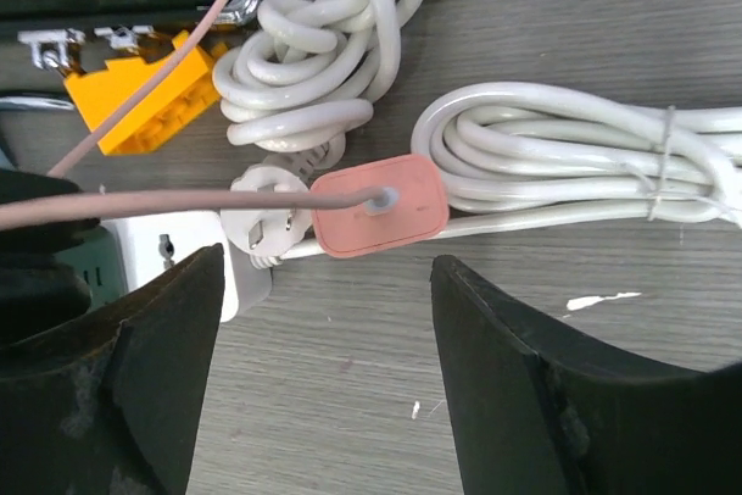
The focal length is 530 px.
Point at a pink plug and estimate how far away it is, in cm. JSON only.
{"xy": [400, 220], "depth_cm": 17.2}
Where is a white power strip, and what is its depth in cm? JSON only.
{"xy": [188, 232], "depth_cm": 22.0}
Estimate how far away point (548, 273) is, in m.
0.205
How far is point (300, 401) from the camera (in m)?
0.248
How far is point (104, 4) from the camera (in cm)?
20.8
